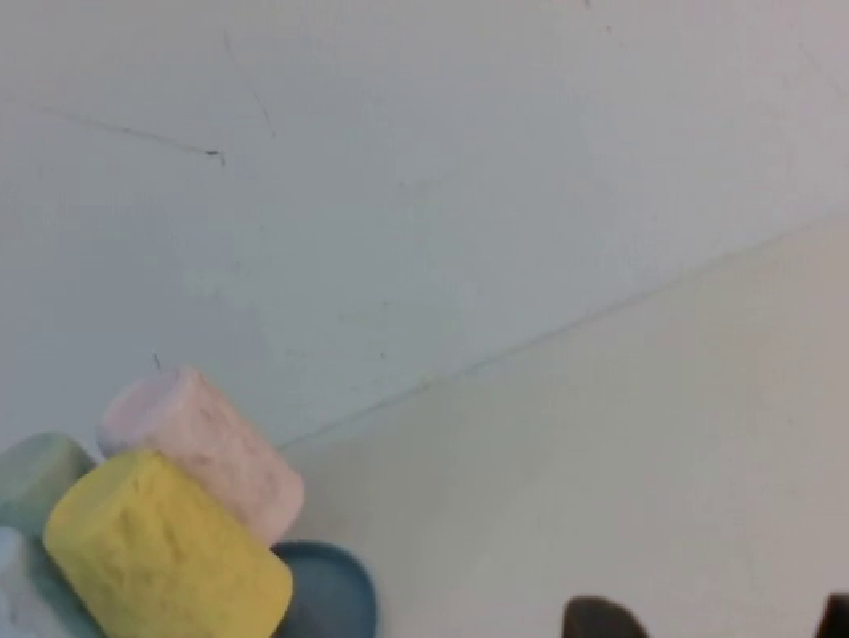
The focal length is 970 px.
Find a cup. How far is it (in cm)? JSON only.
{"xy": [168, 574], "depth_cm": 37.7}
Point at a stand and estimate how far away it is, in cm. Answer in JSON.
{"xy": [351, 616], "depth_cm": 47.0}
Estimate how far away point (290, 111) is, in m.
0.562
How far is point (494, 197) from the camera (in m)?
0.573
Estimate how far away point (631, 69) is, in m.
0.530
